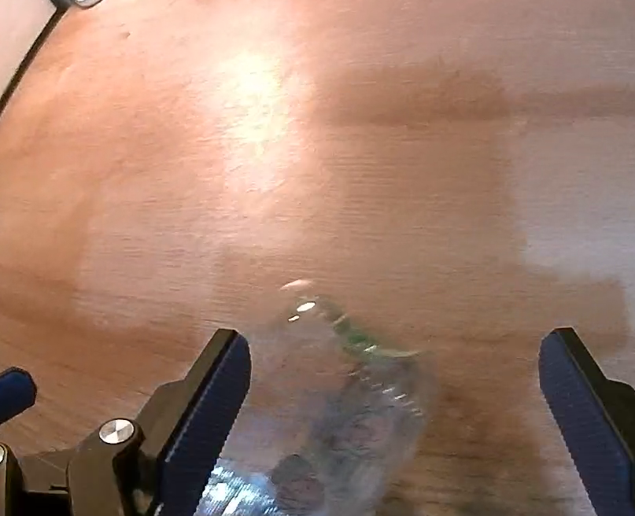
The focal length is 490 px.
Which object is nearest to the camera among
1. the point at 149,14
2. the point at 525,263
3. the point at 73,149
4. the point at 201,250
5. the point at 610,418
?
the point at 610,418

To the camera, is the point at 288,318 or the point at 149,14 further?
the point at 149,14

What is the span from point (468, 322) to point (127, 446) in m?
0.13

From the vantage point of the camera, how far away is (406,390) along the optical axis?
167mm

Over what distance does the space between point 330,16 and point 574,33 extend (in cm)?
14.3

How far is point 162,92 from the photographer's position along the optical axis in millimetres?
297

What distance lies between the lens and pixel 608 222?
6.18 inches

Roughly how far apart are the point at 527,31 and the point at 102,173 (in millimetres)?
264

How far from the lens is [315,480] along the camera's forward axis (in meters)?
0.17

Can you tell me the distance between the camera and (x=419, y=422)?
0.528ft

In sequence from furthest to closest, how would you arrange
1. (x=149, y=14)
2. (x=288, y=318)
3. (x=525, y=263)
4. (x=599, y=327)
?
(x=149, y=14)
(x=288, y=318)
(x=525, y=263)
(x=599, y=327)

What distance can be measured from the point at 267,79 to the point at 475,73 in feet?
0.39

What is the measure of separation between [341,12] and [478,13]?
0.08 meters

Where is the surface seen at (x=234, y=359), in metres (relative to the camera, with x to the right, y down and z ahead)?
(-0.020, 0.024, 0.112)

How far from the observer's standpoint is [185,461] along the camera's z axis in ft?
0.27

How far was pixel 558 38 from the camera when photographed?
19.6 centimetres

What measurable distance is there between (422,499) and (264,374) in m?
0.08

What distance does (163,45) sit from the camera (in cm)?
32.5

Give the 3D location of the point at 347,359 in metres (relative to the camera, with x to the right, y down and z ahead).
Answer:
(0.011, 0.039, 0.180)

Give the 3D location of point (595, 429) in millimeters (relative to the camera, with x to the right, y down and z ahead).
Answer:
(50, 34, 76)

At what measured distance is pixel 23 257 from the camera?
294 millimetres

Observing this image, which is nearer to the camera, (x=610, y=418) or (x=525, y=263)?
(x=610, y=418)

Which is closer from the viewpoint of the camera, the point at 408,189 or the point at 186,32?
the point at 408,189
